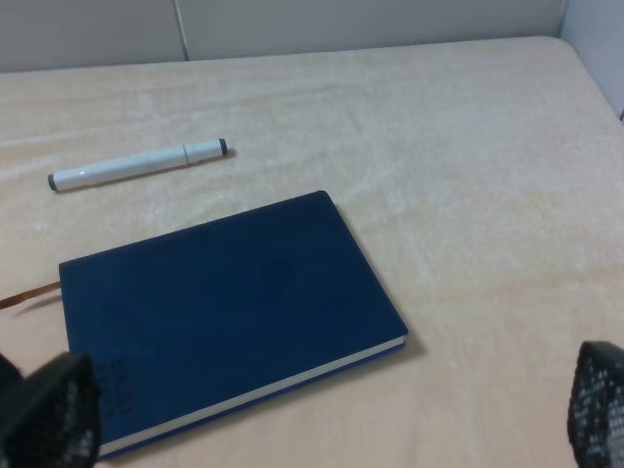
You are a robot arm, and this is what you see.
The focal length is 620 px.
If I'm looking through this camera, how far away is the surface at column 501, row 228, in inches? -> 19.1 inches
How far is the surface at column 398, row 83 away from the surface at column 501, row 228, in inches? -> 8.0 inches
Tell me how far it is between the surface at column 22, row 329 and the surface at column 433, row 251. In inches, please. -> 11.8 inches
